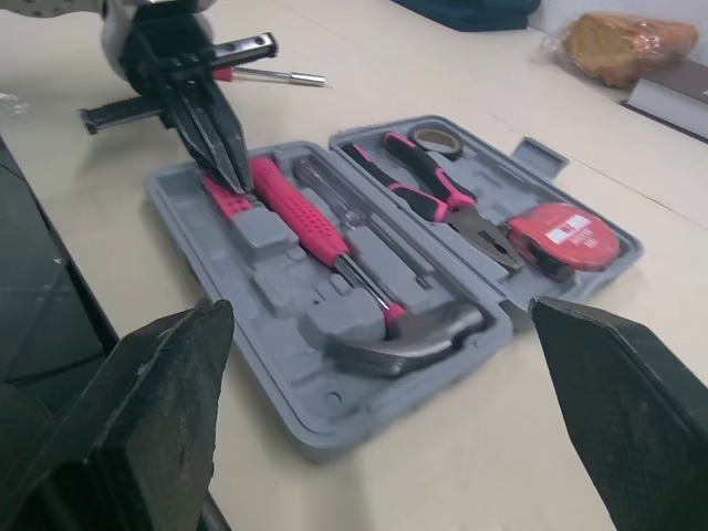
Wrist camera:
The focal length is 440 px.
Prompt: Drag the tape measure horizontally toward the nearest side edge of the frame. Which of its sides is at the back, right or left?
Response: left

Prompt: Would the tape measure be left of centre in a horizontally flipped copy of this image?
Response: yes

